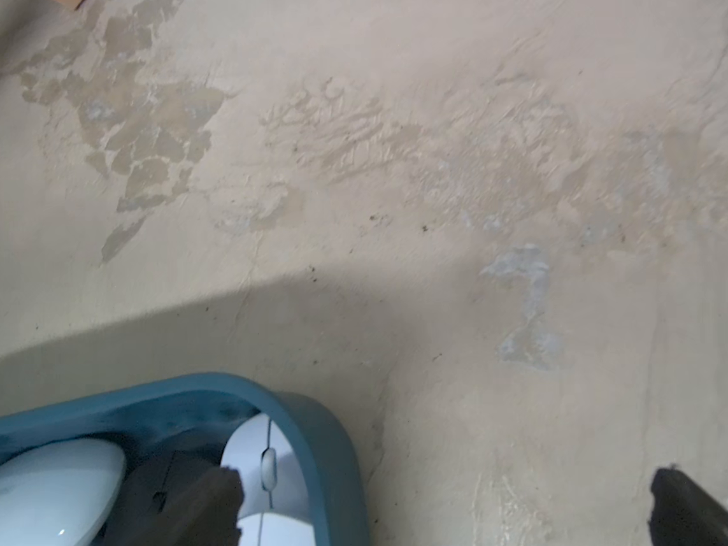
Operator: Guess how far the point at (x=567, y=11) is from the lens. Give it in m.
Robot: It's about 0.214 m away.
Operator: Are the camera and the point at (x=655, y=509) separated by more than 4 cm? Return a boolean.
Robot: True
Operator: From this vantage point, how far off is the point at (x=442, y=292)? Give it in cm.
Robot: Around 21.1 cm.
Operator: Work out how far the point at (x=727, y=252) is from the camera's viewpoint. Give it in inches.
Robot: Estimated at 6.6 in.
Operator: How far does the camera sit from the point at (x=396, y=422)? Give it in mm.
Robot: Looks like 208 mm.
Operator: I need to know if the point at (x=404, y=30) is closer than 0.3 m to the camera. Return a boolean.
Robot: True
